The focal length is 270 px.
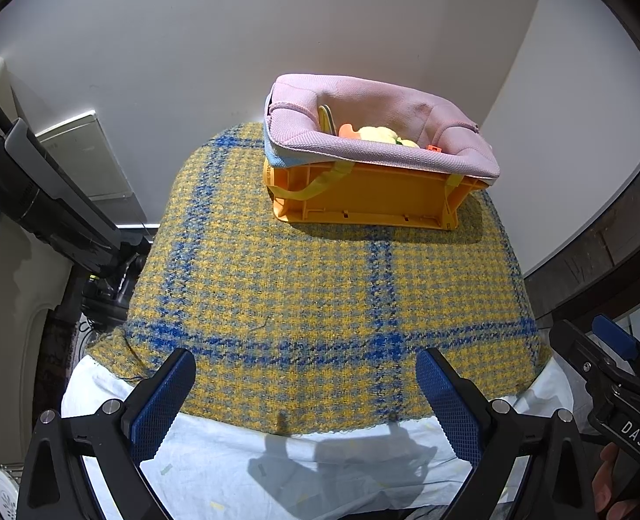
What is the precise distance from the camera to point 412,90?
1.174ft

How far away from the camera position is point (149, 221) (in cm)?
78.4

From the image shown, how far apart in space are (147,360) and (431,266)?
0.411 metres

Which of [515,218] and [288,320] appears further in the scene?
[515,218]

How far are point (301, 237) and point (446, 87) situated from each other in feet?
1.384

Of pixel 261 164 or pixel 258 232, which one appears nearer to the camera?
pixel 258 232

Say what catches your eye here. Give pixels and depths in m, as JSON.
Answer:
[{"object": "pink fabric bag", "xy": [378, 148], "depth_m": 0.263}, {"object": "plaid cloth", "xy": [309, 284], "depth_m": 0.346}, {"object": "orange crate", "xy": [365, 192], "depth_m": 0.339}]

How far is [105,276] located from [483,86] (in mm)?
1102

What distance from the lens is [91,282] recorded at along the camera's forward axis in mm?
665

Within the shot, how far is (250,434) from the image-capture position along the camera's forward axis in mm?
234

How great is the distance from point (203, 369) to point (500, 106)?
698 mm

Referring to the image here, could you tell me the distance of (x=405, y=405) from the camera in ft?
0.922

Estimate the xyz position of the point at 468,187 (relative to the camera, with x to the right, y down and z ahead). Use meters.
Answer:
(0.197, -0.098, 0.310)

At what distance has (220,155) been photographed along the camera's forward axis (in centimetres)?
43.7

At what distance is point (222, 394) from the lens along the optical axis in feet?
0.847

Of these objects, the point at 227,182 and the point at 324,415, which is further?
the point at 227,182

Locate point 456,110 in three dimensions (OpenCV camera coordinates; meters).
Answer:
(0.221, -0.242, 0.345)

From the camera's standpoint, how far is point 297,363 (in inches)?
11.28
